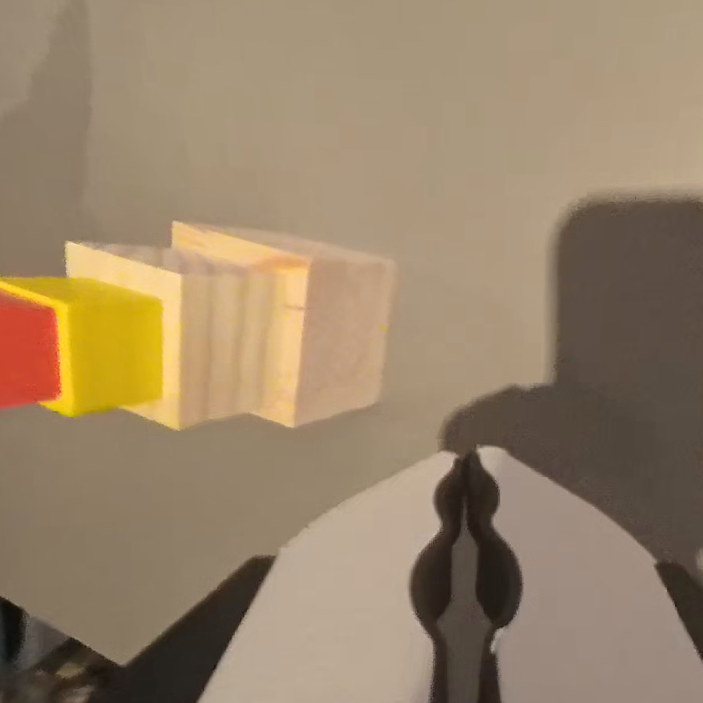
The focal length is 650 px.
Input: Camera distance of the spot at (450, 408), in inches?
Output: 9.0 inches.
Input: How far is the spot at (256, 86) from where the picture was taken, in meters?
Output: 0.262 meters.
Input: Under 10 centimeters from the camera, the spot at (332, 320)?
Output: No.
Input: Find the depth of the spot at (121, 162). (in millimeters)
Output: 304 millimeters.
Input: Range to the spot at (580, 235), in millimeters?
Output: 200 millimeters.
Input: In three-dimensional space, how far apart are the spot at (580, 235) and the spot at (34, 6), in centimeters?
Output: 24.0 centimeters.
